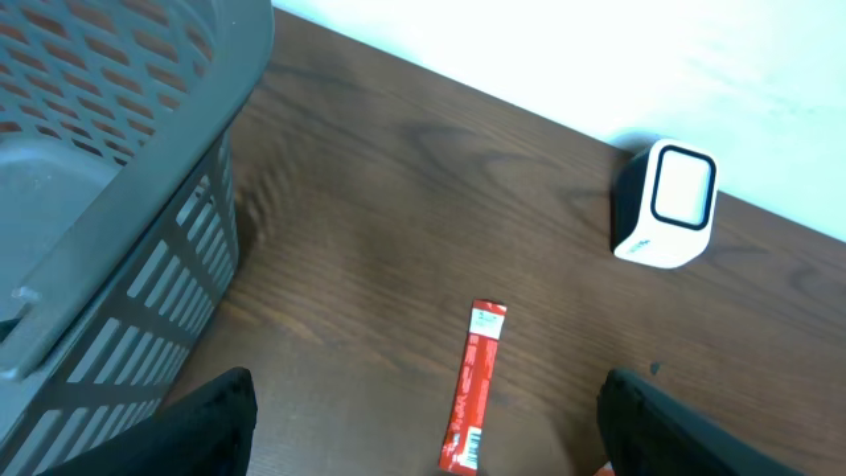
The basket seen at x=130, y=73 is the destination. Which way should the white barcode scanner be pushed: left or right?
Left

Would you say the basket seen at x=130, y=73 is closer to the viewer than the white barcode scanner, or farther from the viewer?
Closer

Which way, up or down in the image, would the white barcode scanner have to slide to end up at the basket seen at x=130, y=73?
Up

